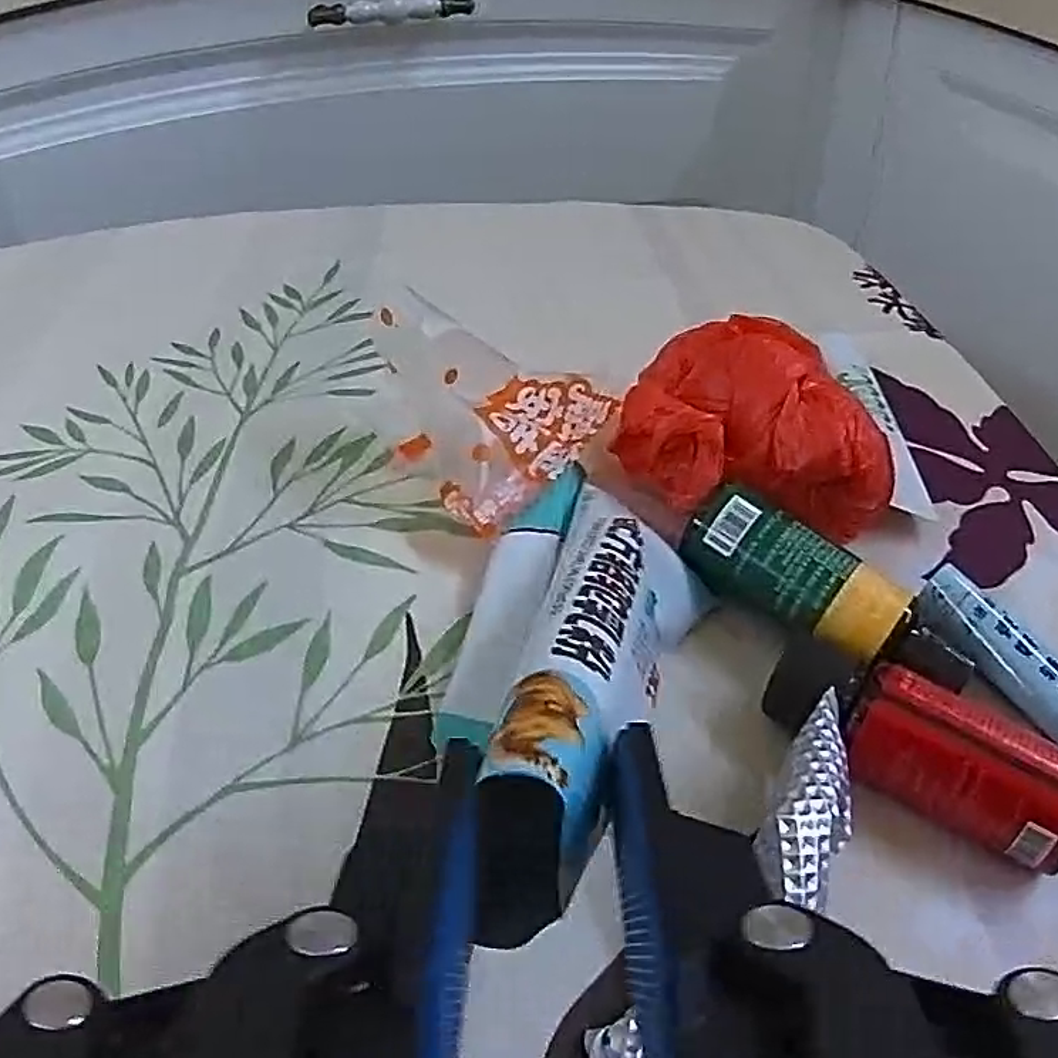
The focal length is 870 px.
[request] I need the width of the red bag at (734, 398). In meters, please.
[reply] 0.066
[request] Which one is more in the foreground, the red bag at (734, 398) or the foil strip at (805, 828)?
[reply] foil strip
